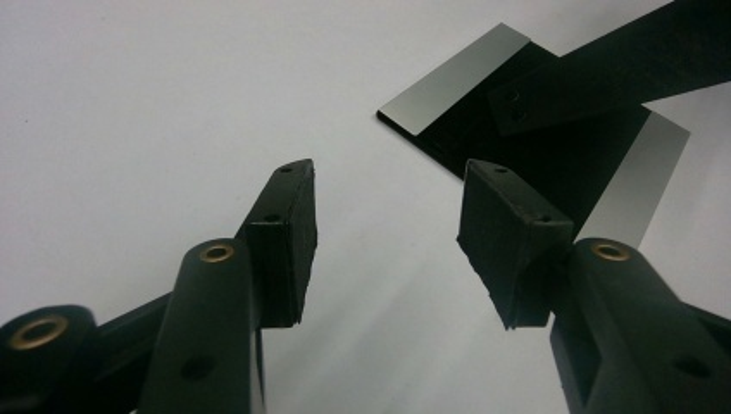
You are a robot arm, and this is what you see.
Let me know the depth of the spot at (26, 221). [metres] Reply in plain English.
Around 0.161 meters.

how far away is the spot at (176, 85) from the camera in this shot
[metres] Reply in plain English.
The depth is 0.219 meters.

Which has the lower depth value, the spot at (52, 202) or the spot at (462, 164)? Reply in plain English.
Closer: the spot at (52, 202)

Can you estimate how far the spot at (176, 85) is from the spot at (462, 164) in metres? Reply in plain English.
My estimate is 0.174 meters.

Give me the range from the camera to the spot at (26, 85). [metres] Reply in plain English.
It's about 0.202 meters away.

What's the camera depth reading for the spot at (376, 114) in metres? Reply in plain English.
0.230 meters.

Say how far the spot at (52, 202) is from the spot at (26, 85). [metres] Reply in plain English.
It's about 0.085 meters.

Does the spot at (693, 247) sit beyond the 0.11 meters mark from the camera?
Yep.

